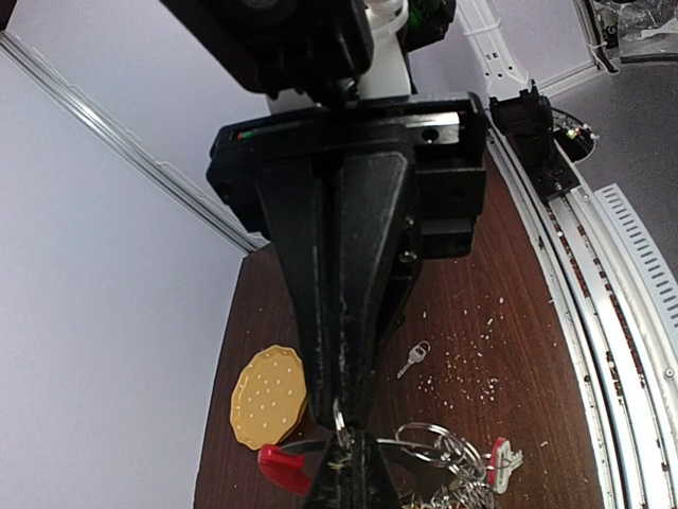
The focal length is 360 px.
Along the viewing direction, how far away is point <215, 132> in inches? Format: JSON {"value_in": 29.3}
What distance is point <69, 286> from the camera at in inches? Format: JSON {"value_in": 21.6}
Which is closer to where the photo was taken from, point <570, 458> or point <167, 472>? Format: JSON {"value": "point <570, 458>"}
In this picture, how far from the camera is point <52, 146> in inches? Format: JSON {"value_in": 22.9}
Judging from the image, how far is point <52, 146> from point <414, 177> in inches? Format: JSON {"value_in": 34.4}
